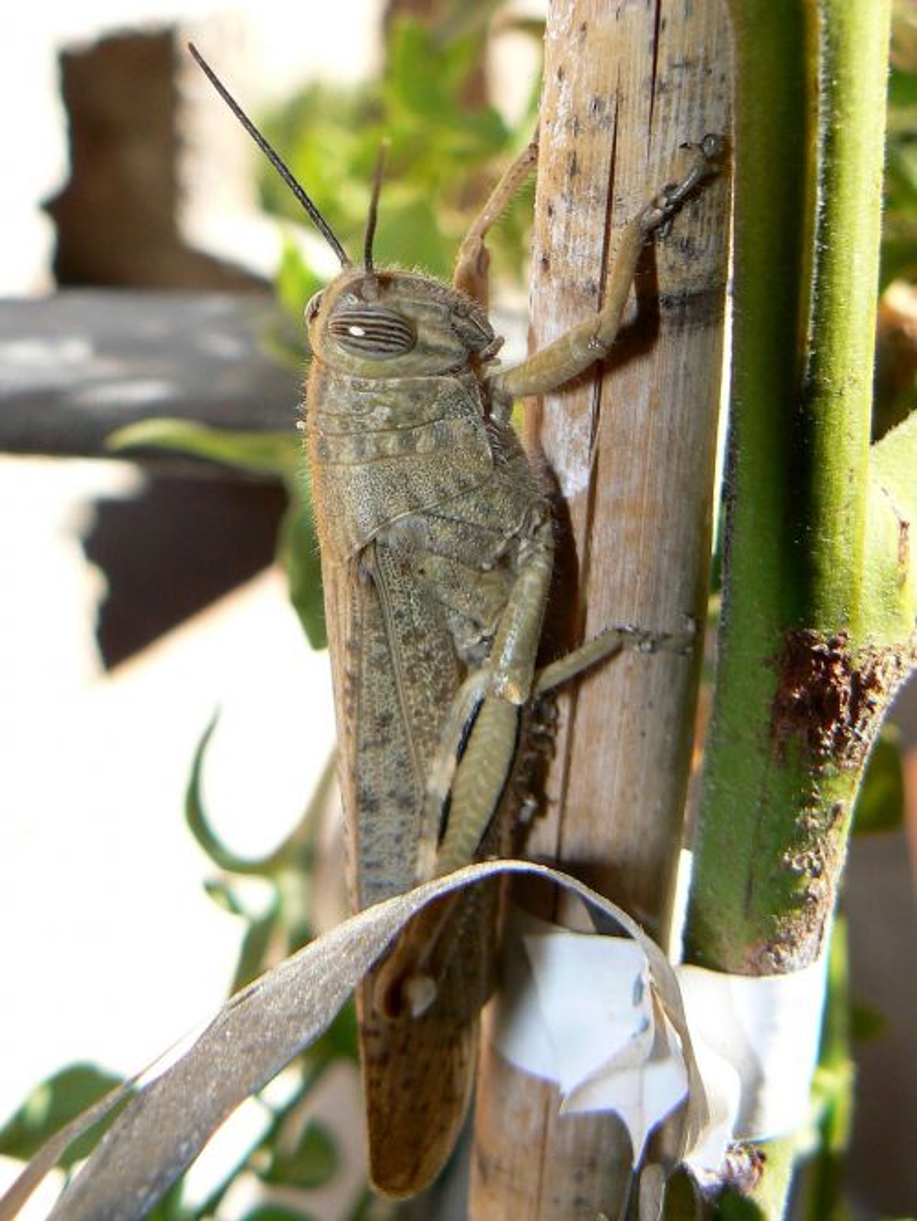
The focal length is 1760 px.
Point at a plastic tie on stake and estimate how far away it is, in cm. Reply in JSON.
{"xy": [648, 1045], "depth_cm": 8.6}
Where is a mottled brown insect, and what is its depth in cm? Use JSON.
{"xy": [435, 626], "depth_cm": 11.4}
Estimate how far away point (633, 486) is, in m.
0.09
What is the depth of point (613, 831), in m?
0.09
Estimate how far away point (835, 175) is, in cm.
7.3
